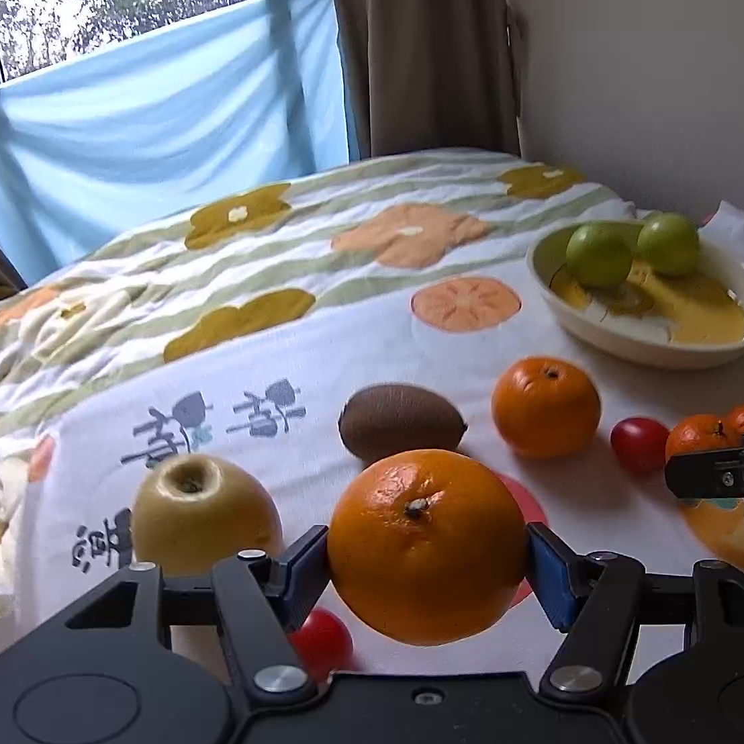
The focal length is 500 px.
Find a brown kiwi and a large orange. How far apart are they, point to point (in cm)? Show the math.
Brown kiwi: at (387, 417), depth: about 25.9 cm
Large orange: at (428, 536), depth: about 12.3 cm
Gap in the image plane: about 3.7 cm
Depth gap = 25.9 - 12.3 = 13.6 cm
Distance = sqrt(gap in the image plane^2 + depth gap^2) = sqrt(3.7^2 + 13.6^2) = 14.1 cm
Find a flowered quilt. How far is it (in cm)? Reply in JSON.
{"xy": [185, 284], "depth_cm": 88.6}
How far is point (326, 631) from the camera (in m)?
0.188
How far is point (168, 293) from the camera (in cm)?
87.4
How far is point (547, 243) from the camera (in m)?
0.389
